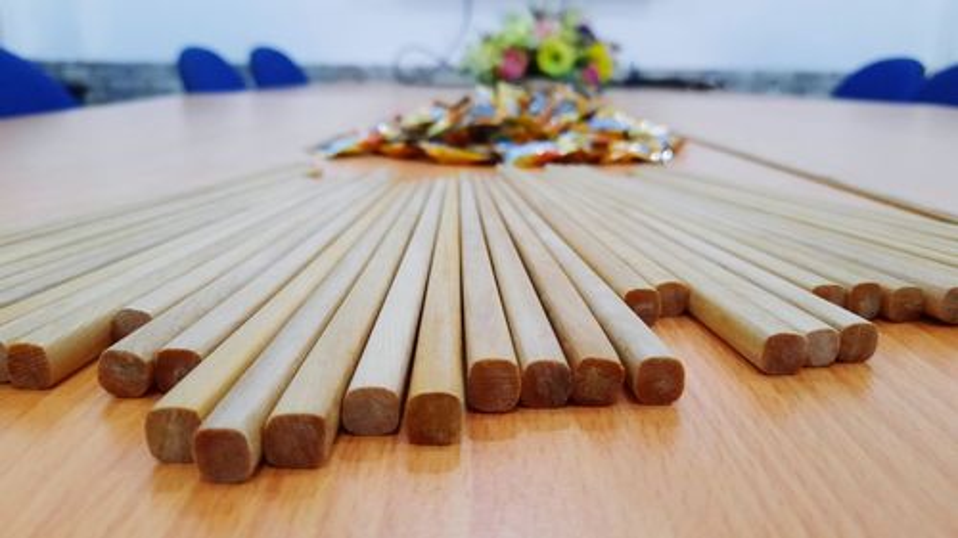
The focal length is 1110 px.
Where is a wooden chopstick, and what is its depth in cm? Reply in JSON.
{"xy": [803, 259], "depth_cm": 36.0}
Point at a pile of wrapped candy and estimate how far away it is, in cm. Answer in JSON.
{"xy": [514, 133], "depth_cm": 59.1}
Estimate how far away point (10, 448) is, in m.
0.30
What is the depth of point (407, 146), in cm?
56.7
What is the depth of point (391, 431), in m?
0.30
